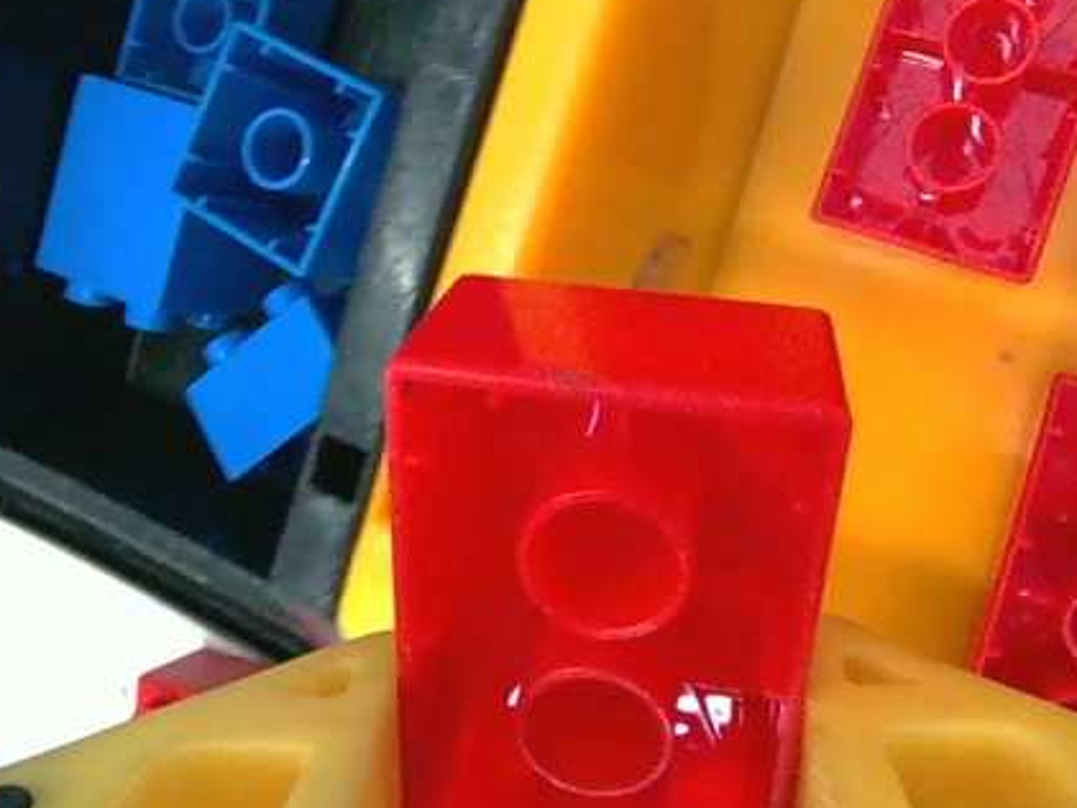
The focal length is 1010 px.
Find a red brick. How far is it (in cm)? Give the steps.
Position in the image: (615, 522)
Opposite edges: (395, 589), (822, 589)
Size in pixels = 822 - 395 = 427 px
True size ≈ 3.0 cm
Distance = focal length * true size / size in pixels = 1010 * 3.0 / 427 = 7.1 cm
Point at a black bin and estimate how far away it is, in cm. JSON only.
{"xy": [500, 8], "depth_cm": 10.9}
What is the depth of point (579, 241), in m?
0.12
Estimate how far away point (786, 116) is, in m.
0.17
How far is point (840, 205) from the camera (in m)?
0.15
